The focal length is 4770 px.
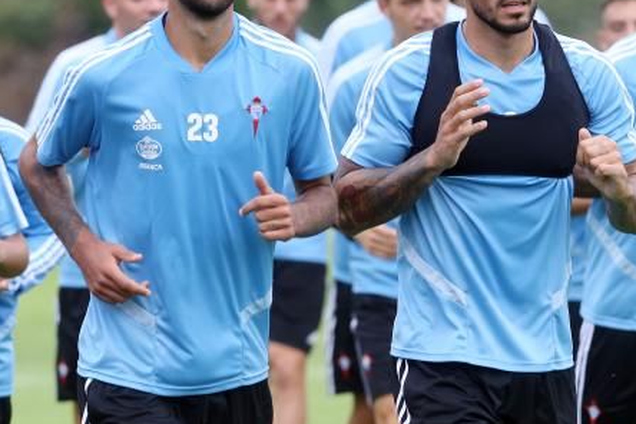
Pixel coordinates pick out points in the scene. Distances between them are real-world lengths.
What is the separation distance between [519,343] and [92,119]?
4.62 ft

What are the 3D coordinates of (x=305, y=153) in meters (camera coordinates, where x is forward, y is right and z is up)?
(14.16, -0.04, 0.17)

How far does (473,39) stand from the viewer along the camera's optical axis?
1429 centimetres

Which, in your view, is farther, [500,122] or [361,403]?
[361,403]

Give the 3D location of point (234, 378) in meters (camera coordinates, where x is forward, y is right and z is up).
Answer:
(13.79, -0.24, -0.48)

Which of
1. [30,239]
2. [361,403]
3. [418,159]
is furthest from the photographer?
[361,403]

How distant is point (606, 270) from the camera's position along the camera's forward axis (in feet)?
58.6

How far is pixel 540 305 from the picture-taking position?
46.1 ft

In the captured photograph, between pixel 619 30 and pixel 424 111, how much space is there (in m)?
6.98

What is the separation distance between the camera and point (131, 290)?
13.5 m

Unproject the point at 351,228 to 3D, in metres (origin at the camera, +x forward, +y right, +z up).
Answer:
(14.10, 0.10, -0.05)

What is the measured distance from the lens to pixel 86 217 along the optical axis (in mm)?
14127

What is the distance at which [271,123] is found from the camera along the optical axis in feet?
45.5

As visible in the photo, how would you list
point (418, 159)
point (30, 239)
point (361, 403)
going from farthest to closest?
point (361, 403) → point (30, 239) → point (418, 159)

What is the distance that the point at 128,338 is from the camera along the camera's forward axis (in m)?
13.7

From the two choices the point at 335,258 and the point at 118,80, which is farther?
the point at 335,258

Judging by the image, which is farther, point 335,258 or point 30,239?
point 335,258

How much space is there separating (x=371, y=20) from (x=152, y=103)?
8415mm

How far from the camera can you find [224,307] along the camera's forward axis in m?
13.8

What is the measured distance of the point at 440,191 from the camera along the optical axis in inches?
553

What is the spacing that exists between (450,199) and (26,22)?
58.1 metres

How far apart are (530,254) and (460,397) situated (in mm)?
477

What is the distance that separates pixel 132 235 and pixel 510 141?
3.78 feet
